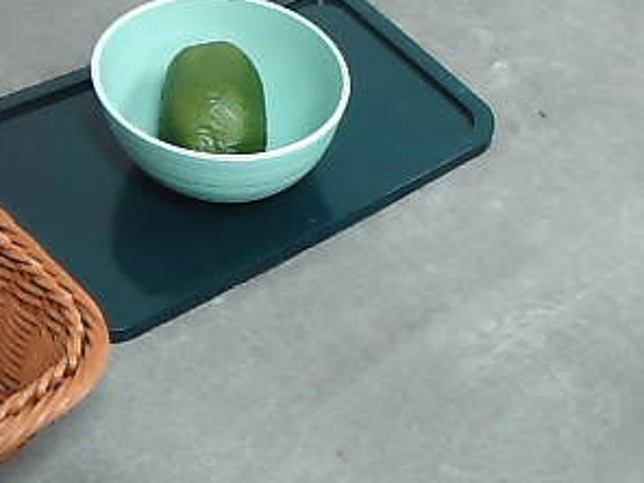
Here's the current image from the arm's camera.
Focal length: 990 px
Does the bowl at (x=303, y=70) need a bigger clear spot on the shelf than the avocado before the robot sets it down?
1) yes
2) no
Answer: 1
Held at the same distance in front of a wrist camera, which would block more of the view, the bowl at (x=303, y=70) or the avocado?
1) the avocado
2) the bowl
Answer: 2
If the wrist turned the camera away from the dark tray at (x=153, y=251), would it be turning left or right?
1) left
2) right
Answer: 2
